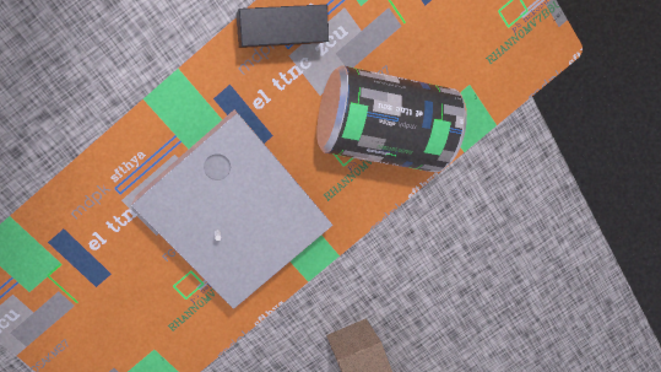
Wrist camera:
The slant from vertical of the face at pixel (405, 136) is 76°.
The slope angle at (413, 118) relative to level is 11°.
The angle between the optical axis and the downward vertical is 18°.
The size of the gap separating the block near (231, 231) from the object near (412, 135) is 1.4 inches.
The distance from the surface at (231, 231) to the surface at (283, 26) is 6.9 inches.
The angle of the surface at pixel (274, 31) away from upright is 90°.
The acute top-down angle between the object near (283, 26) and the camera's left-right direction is 2°.
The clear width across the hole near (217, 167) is 0.9 inches.
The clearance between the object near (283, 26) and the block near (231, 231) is 2.1 inches.
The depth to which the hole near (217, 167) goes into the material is 0.2 inches.
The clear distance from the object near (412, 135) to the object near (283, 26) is 0.9 inches.
